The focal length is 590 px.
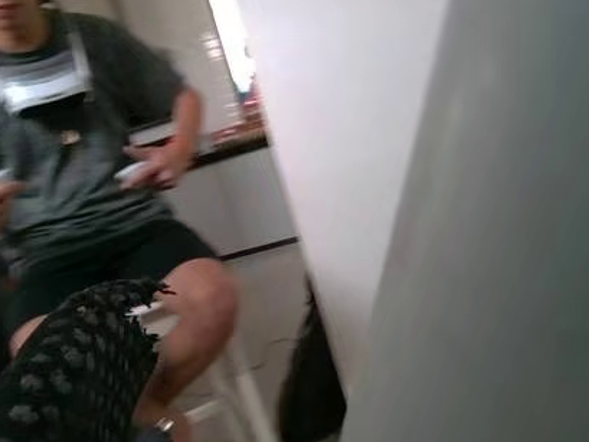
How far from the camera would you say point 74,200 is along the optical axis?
3.913 ft

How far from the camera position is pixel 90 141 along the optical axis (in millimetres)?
1205

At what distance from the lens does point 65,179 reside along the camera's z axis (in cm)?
118.5

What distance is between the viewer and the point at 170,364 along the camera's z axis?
94.5 centimetres

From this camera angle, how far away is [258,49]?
0.949 meters
